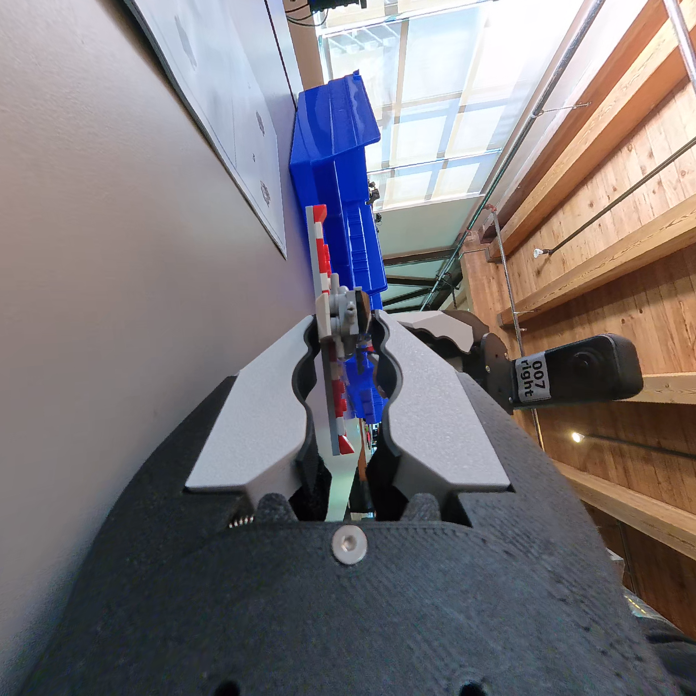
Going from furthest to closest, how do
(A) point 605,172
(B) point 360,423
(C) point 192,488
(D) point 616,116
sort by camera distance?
(A) point 605,172 > (D) point 616,116 > (B) point 360,423 > (C) point 192,488

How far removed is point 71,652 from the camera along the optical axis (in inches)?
1.67

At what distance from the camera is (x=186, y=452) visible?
0.232ft

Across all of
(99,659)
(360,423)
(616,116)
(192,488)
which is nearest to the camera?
(99,659)

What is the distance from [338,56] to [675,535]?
4866 millimetres

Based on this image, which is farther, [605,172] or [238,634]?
[605,172]

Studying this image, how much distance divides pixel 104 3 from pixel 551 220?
5.012 m

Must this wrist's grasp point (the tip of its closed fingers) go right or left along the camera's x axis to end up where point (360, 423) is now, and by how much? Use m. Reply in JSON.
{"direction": "right", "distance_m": 0.034}

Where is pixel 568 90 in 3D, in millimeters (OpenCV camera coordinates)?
(2152, -2509, 2845)

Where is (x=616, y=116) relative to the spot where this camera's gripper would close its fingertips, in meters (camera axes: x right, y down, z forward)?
(2.298, -1.966, 2.348)

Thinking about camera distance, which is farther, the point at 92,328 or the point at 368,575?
the point at 92,328

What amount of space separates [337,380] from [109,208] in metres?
0.092

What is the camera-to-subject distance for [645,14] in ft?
7.127

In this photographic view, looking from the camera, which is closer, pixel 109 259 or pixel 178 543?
pixel 178 543

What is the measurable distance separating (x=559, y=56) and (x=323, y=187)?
3802 millimetres

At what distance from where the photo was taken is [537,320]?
444.9 centimetres

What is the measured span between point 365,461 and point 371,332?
1024 millimetres

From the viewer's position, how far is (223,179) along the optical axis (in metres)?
0.150

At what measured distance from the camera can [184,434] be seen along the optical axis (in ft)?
0.246

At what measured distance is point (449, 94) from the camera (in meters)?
2.885

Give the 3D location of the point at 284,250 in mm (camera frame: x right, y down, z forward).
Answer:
(-55, -85, 254)

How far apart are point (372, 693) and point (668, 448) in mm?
4063

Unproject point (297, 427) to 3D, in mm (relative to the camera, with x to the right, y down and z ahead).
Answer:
(-13, 21, 76)

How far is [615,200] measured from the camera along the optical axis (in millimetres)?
2850

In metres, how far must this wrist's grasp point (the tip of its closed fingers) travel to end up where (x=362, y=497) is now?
0.927

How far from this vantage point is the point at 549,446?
14.663ft

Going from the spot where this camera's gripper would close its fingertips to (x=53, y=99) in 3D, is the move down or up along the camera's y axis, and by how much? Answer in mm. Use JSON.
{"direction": "up", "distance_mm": 40}
